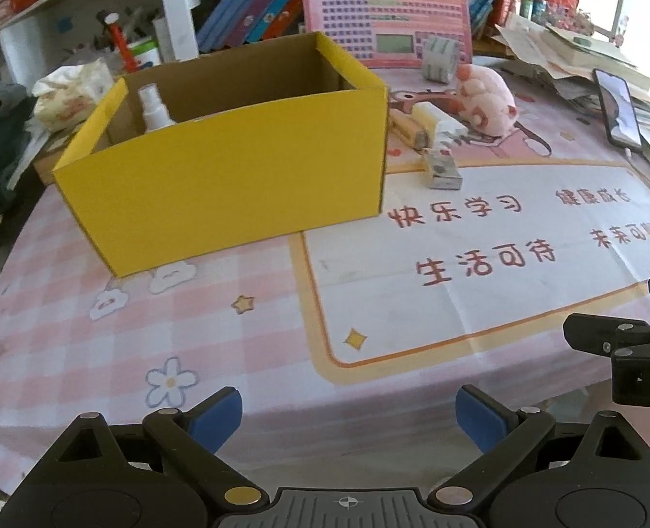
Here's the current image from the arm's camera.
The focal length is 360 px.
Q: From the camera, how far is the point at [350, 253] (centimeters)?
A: I'd estimate 28.2 centimeters.
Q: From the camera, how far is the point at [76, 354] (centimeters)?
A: I'd estimate 23.3 centimeters.
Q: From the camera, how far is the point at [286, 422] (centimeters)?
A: I'd estimate 20.7 centimeters.
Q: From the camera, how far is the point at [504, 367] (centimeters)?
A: I'd estimate 21.2 centimeters.
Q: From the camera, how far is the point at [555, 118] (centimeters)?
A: I'd estimate 47.3 centimeters.
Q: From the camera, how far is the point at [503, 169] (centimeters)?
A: I'd estimate 36.0 centimeters.
